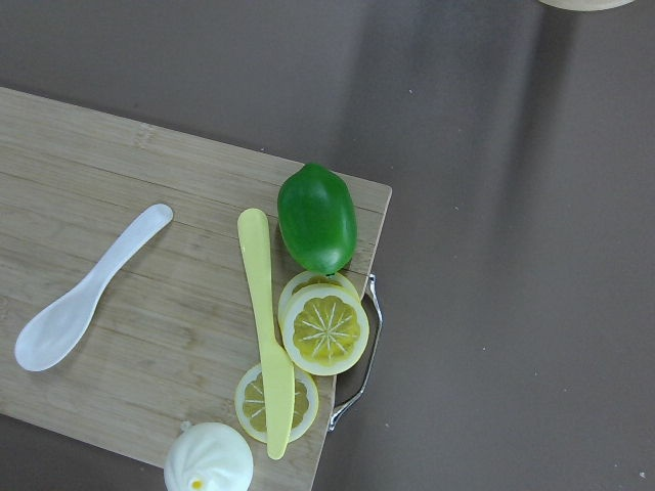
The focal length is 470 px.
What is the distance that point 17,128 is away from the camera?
1.177 feet

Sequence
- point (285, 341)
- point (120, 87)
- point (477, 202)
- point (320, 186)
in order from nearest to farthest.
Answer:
point (320, 186) < point (285, 341) < point (477, 202) < point (120, 87)

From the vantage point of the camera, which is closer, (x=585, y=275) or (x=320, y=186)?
(x=320, y=186)

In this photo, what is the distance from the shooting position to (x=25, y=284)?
35.4 cm

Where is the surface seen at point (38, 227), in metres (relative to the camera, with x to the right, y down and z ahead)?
(-0.218, -0.012, 0.355)

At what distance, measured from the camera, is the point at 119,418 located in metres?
0.344

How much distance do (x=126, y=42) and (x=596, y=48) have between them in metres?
0.351

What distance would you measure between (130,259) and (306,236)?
145 mm

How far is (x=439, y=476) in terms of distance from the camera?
1.105 ft

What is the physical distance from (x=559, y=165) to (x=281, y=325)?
0.225 metres

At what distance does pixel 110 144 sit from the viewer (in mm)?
352

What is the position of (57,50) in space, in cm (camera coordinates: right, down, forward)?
(-21.5, -15.4, 37.5)

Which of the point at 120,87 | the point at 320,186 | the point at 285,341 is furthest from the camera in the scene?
the point at 120,87

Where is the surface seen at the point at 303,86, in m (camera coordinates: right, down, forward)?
(-0.019, -0.119, 0.356)

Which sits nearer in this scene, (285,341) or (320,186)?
(320,186)

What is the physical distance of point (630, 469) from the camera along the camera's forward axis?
0.325 meters

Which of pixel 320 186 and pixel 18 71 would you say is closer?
pixel 320 186

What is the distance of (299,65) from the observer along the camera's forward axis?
35.7 cm

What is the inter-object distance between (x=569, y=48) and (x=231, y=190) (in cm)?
26.3

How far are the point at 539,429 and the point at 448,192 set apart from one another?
17.8 centimetres

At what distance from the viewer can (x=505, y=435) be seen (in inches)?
13.13

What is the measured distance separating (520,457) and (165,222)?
11.85 inches

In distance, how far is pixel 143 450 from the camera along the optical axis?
13.44 inches
